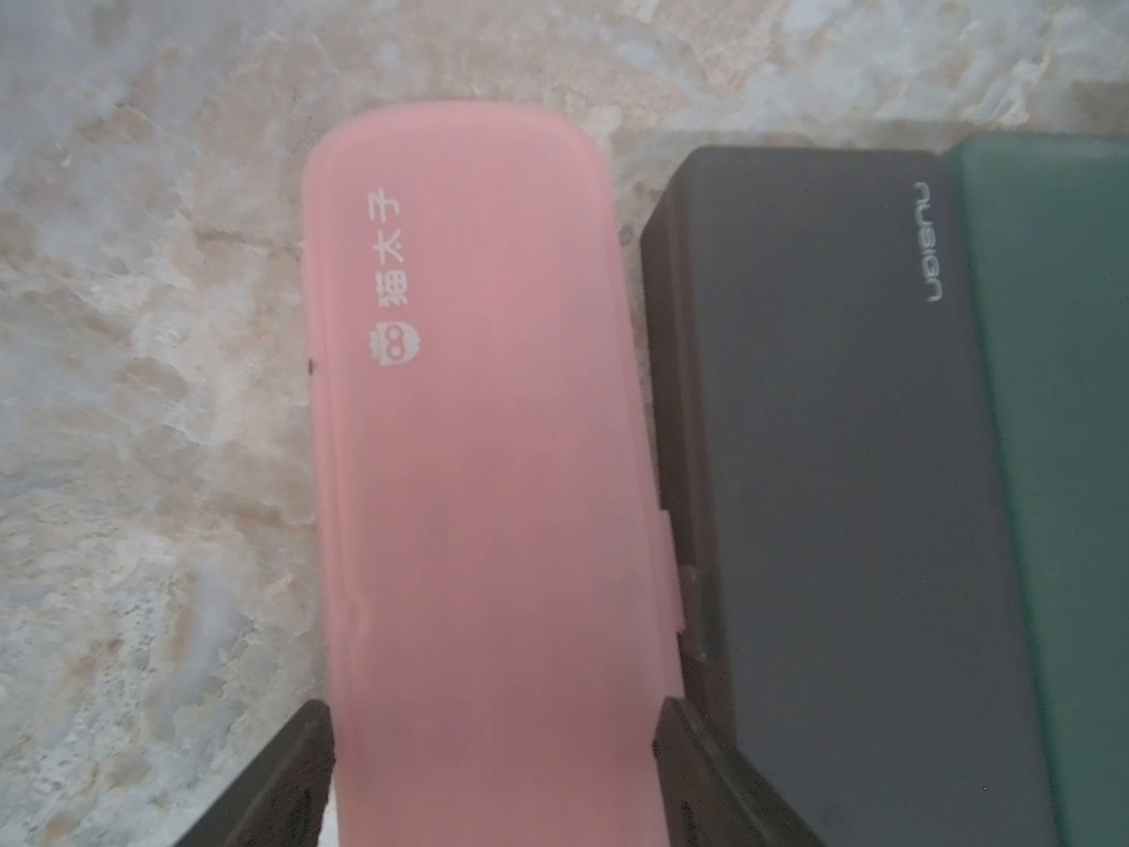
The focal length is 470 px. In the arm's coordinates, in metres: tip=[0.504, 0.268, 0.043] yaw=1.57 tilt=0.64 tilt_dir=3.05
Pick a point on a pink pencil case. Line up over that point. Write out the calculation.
Pink pencil case: pixel (481, 440)
Going straight down, the gripper lands at: (498, 716)
Error right in the image ≈ -0.004 m
Error up in the image ≈ 0.051 m
Image right, in the arm's axes = (cos(yaw), sin(yaw)) = (cos(1.57), sin(1.57)) = (0.001, 1.000)
Image up, in the arm's axes = (-sin(yaw), cos(yaw)) = (-1.000, 0.001)
Move = error right × image right + error up × image up = -0.004 × (0.001, 1.000) + 0.051 × (-1.000, 0.001) = (-0.051, -0.004) m
New position = tip + move = (0.504, 0.268) + (-0.051, -0.004) = (0.453, 0.264) m
Length of the move = √((-0.051)² + (-0.004)²) = 0.051 m
Lined up to begin with (within 0.02 m)? 0.051 ≥ 0.02, so no
